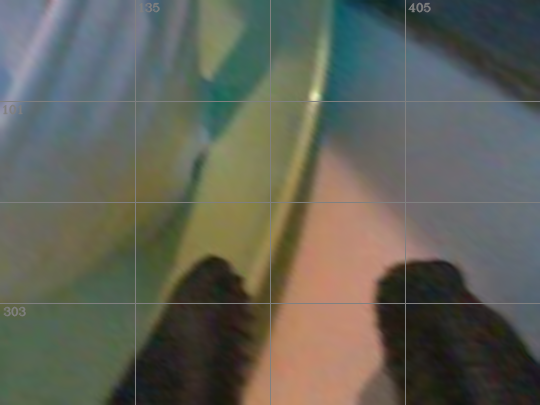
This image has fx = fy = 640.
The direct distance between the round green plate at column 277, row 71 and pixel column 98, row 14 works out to 5 centimeters.
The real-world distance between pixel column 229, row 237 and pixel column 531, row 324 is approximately 8 centimeters.
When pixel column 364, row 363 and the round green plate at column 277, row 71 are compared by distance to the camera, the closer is pixel column 364, row 363.
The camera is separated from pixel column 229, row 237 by 16 centimeters.
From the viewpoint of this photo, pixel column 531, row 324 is 9 centimeters away.
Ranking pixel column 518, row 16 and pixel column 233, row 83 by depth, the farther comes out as pixel column 233, row 83.
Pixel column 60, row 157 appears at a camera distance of 14 centimeters.
